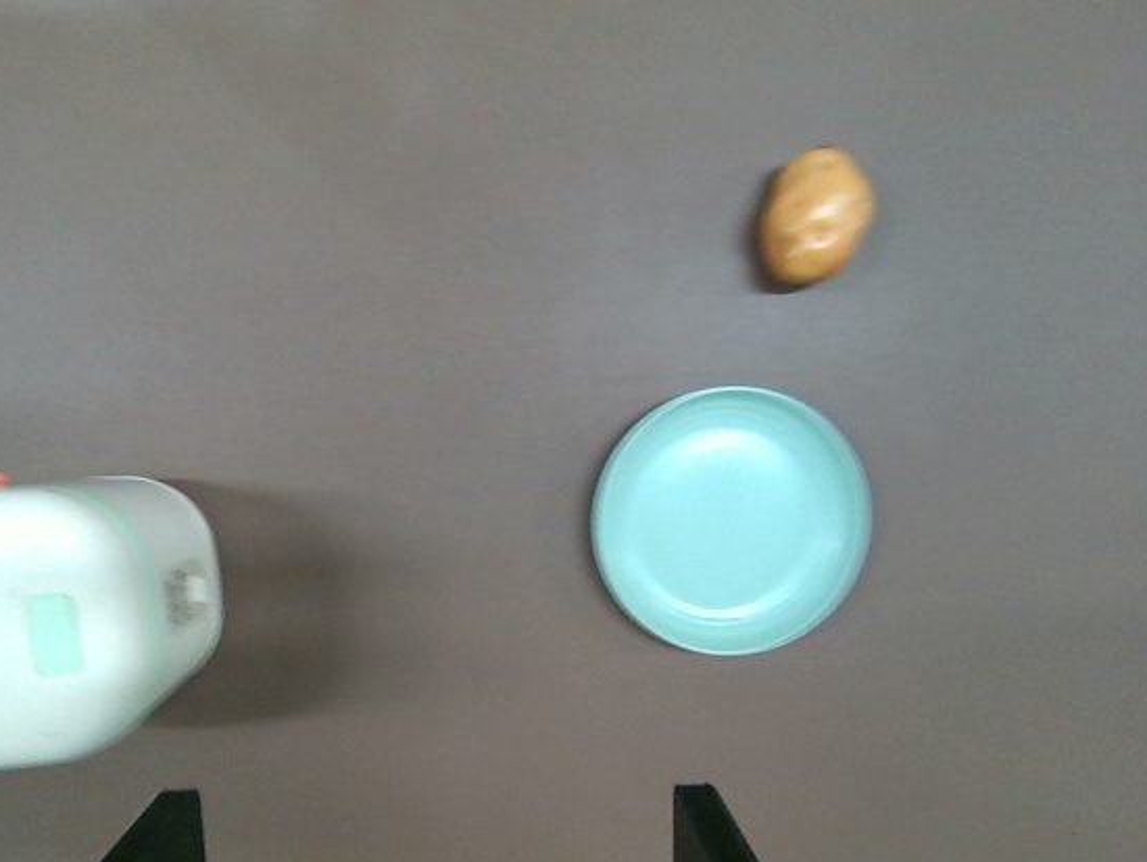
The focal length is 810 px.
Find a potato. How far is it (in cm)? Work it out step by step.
Location: (818, 207)
Edge pixels: (784, 279), (847, 152)
Size in pixels = √((847 − 784)² + (279 − 152)²) = 142 px
True size ≈ 9.3 cm
Distance = focal length × true size / size in pixels = 810 × 9.3 / 142 = 53.0 cm
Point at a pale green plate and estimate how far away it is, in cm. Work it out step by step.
Location: (730, 522)
Edge pixels: (593, 520), (870, 520)
Size in pixels = 870 − 593 = 277 px
True size ≈ 20.4 cm
Distance = focal length × true size / size in pixels = 810 × 20.4 / 277 = 59.7 cm
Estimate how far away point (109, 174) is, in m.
0.589
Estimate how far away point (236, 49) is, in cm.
58.0
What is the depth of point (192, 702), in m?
0.631
